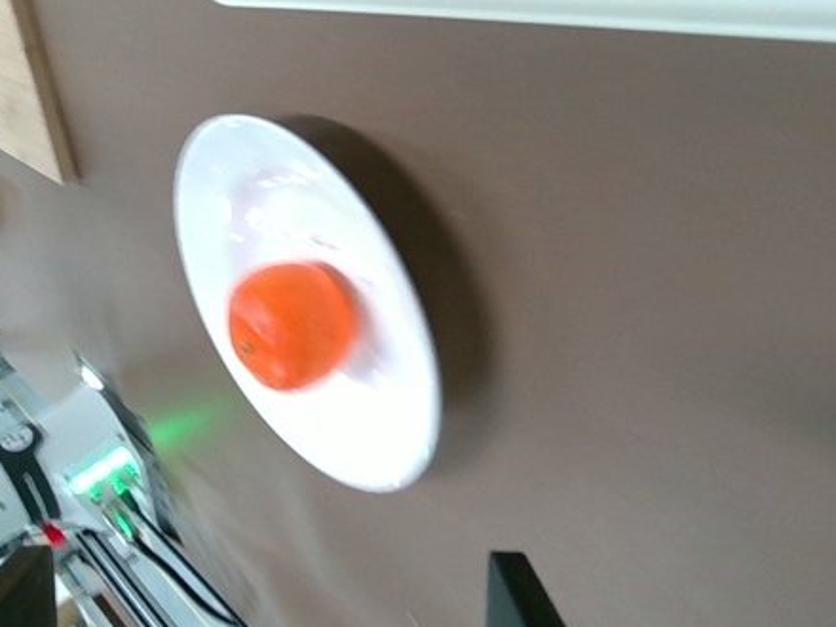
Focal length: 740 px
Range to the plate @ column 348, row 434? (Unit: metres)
Somewhere near 0.437 m.
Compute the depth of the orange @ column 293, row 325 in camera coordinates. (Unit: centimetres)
Maybe 38.3 cm.
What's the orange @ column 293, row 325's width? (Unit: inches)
Looks like 2.9 in.
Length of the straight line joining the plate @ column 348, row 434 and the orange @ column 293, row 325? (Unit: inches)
It's about 3.6 in.
